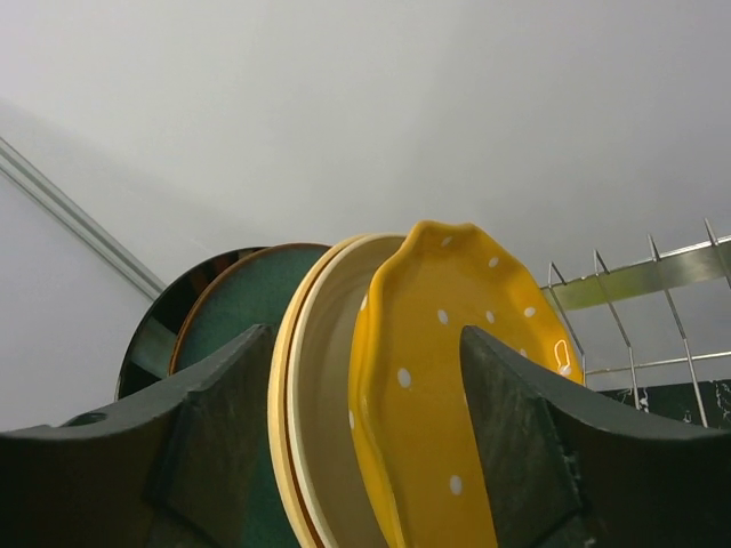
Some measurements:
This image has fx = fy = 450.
Operator: In terms of the image's left and right, which way does the green speckled plate at (252, 293) go to reach the dish rack at (605, 293)?
Robot: right
Operator: Does a forward translation of 5cm carry the gripper's fingertips past the point level with the dish rack at (605, 293)? Write 1 for yes and 0 for no.
Robot: 0
